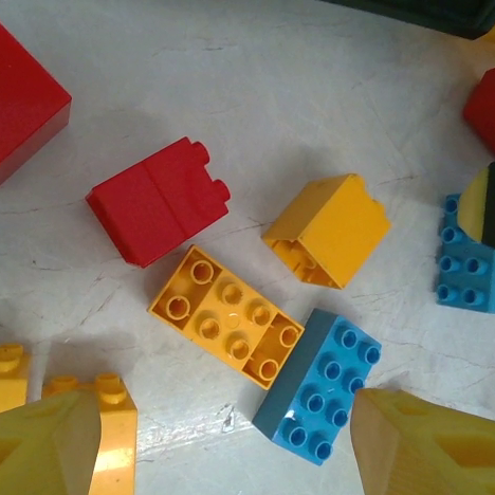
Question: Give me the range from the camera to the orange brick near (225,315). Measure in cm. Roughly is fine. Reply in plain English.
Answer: Somewhere near 17 cm.

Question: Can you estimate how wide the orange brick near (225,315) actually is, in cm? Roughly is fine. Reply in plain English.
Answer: I'd say 3 cm.

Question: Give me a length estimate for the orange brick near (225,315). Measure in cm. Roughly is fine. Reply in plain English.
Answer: It's about 6 cm long.

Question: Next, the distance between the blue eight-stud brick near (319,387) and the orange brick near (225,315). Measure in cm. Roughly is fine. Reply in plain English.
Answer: Roughly 6 cm in a straight line.

